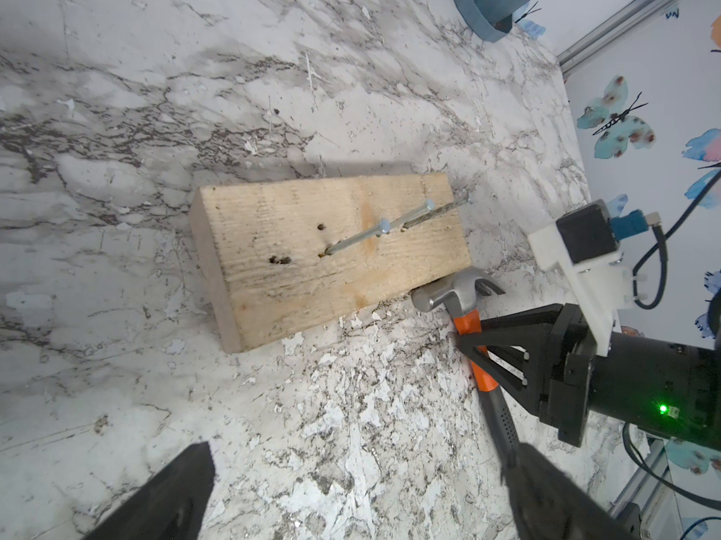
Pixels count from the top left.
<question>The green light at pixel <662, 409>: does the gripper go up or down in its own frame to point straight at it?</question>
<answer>Down.</answer>
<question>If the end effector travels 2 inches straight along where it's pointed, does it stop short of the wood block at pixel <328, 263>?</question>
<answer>Yes.</answer>
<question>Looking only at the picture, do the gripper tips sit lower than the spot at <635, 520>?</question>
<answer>No.</answer>
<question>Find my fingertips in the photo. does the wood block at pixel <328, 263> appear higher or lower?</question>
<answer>Higher.</answer>
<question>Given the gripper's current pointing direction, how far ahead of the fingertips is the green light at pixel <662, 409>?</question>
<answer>6.7 centimeters.</answer>
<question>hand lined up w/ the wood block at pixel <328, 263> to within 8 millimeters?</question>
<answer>No.</answer>
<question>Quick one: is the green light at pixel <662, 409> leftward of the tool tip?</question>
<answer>No.</answer>
